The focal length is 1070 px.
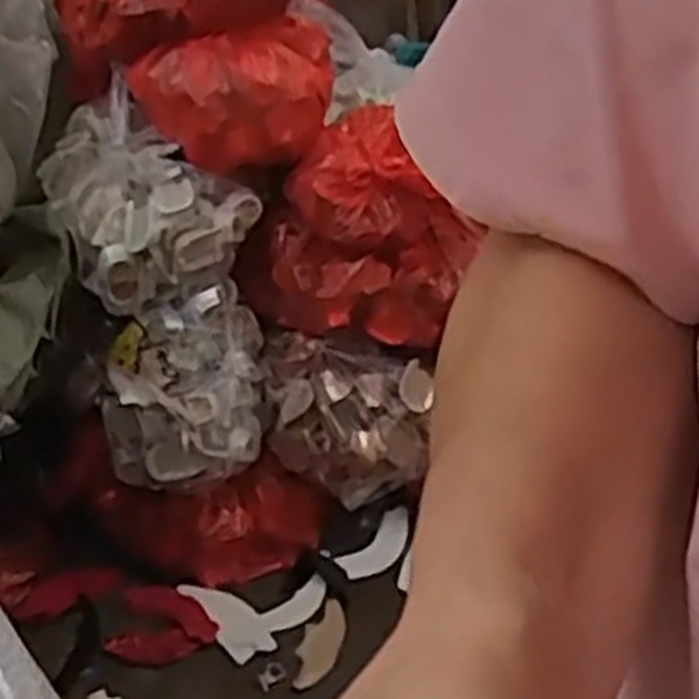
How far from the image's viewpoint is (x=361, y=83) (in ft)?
4.135

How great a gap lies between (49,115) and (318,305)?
36.5 cm

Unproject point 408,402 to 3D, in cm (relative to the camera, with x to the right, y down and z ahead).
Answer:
(6.3, 5.7, 115.8)

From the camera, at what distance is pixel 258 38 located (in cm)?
112.3

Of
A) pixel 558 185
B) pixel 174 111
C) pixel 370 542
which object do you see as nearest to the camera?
pixel 558 185

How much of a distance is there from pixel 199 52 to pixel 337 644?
63.3cm

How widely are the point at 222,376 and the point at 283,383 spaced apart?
7.3cm

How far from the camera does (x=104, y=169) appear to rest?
111.8cm

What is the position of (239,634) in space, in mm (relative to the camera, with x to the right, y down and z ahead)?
(-117, 299, 1141)

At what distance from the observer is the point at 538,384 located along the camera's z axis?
28.7cm

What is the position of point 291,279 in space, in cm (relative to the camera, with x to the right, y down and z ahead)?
(-6.4, -7.8, 119.0)

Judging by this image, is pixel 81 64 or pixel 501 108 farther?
pixel 81 64

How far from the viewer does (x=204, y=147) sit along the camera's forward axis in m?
1.099

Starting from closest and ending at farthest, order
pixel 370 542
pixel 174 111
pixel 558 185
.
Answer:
pixel 558 185, pixel 174 111, pixel 370 542

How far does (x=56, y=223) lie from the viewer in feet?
3.667

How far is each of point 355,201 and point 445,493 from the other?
842 millimetres

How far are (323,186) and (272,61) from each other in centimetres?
14.1

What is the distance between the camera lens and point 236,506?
46.36 inches

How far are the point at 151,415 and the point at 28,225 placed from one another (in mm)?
244

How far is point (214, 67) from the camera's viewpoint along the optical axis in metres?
1.080

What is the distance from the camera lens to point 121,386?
42.82 inches

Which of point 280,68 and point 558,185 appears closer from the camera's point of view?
point 558,185
